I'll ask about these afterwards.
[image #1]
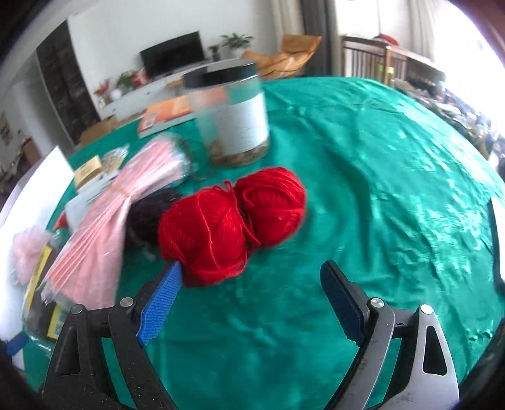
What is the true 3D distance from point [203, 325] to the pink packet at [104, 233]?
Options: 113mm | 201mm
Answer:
113mm
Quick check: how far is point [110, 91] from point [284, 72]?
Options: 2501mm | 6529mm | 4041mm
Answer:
2501mm
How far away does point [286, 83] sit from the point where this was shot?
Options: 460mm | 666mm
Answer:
460mm
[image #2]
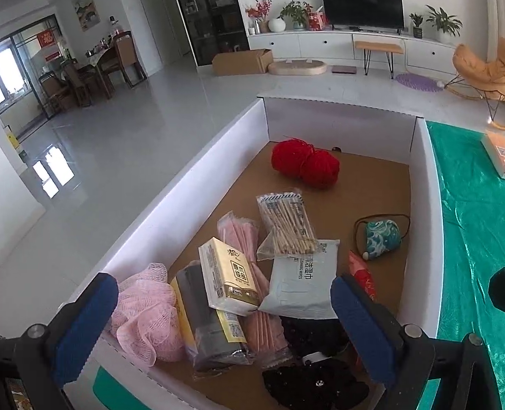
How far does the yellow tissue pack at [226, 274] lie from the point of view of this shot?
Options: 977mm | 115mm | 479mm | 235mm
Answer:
235mm
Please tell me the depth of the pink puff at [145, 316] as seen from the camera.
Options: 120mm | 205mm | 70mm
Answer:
205mm
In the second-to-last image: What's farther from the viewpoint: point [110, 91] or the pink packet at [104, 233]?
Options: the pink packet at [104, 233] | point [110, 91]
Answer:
point [110, 91]
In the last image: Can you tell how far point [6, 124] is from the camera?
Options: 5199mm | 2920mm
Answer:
2920mm
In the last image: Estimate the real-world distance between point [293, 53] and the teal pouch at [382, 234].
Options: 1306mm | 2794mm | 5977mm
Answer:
2794mm
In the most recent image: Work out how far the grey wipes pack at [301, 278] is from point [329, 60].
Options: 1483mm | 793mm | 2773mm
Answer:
2773mm
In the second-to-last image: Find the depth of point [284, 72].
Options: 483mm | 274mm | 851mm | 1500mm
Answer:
1500mm
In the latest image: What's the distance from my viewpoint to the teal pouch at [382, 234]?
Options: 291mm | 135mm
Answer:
291mm
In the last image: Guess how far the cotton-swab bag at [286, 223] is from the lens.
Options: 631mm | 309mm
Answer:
309mm
